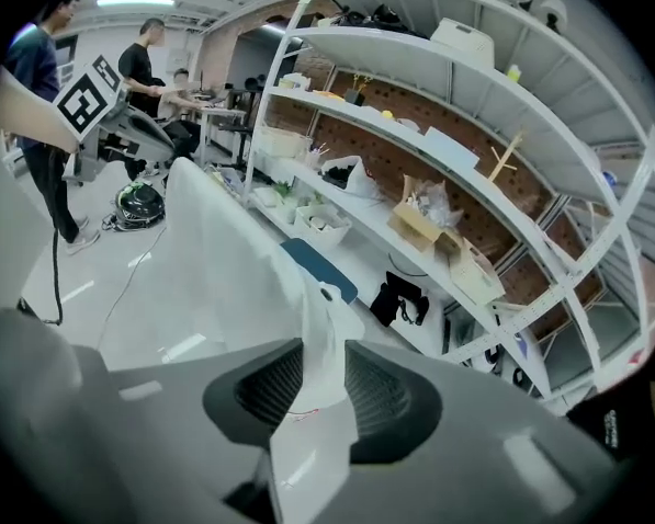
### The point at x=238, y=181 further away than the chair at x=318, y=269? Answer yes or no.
Yes.

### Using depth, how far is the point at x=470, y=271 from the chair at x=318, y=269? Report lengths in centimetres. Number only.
66.3

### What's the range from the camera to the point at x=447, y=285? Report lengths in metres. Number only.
0.678

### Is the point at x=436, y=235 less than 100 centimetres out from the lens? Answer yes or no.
Yes.

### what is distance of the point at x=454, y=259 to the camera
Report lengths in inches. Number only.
29.7

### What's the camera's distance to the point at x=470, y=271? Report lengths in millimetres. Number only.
593

